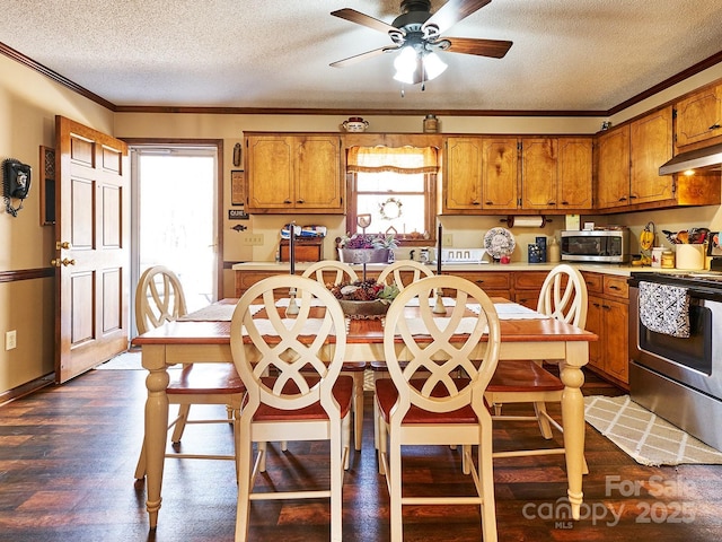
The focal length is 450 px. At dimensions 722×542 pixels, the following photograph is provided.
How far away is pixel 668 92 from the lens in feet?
12.3

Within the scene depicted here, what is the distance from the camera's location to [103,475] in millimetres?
2150

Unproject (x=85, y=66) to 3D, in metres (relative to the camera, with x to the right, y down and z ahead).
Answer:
(-2.16, -1.60, 3.53)

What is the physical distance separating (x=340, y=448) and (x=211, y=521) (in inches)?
26.2

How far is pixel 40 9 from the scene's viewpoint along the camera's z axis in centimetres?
267

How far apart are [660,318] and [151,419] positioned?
285cm

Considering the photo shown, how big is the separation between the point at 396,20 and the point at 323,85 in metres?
1.58

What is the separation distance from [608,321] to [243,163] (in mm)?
3573

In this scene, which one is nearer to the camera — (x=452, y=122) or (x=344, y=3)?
(x=344, y=3)

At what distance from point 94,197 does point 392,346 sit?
3.47 metres

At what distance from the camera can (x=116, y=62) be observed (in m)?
3.44

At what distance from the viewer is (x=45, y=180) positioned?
3604 millimetres

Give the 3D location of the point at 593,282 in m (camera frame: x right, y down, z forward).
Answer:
(1.95, 0.10, 3.77)

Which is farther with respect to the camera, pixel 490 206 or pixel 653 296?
pixel 490 206

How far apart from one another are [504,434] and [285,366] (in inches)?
63.4

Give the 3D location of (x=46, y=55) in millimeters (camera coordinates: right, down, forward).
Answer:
(-2327, -1592, 3340)

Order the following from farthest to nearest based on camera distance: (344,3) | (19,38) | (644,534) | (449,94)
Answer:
(449,94) > (19,38) > (344,3) > (644,534)

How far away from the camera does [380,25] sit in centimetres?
233

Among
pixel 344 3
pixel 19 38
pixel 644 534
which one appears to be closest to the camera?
pixel 644 534

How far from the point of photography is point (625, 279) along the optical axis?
330 cm

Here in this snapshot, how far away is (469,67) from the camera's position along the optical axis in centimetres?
348

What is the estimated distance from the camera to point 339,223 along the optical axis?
4668mm
